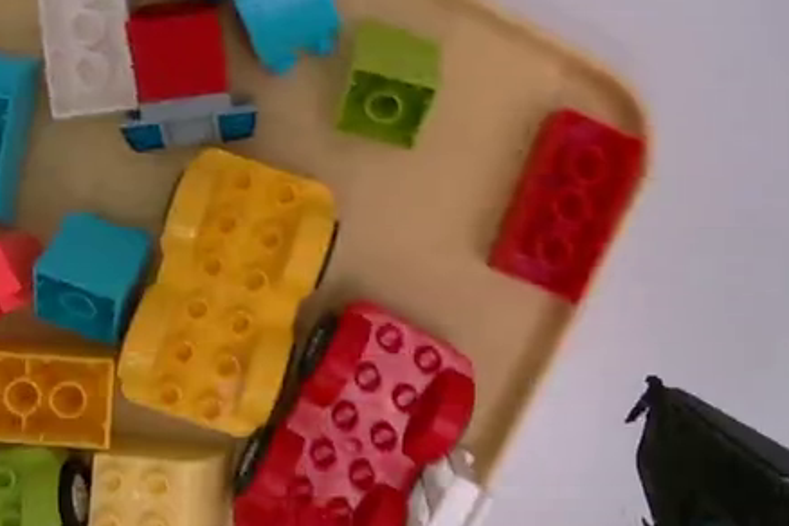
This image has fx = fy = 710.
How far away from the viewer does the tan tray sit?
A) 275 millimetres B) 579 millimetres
A) 275 millimetres
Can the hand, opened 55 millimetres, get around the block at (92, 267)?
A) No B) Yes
B) Yes
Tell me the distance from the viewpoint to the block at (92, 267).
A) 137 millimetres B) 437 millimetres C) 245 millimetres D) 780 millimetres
C) 245 millimetres
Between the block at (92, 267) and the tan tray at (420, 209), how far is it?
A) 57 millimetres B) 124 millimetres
B) 124 millimetres
